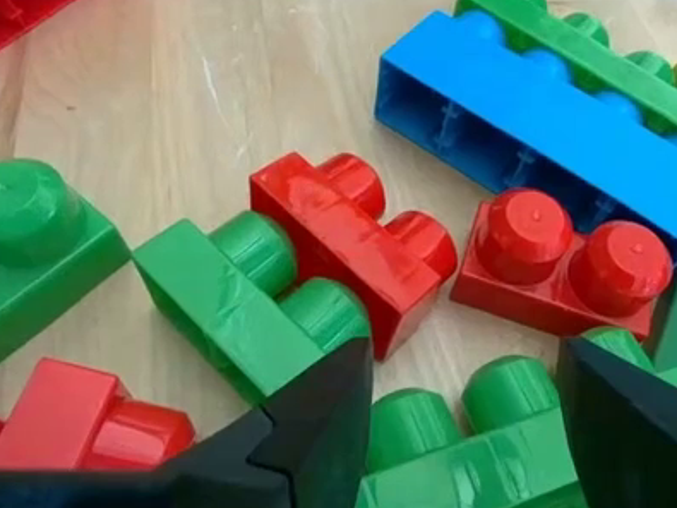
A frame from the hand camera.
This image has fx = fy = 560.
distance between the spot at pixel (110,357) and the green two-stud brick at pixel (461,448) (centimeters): 10.9
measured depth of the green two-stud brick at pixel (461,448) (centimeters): 13.5
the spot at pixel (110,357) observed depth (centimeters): 17.8
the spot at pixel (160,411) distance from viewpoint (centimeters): 14.9
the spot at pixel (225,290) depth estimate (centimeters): 15.7
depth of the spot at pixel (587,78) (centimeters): 20.4
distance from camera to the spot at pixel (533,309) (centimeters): 17.2
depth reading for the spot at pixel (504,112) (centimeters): 18.9
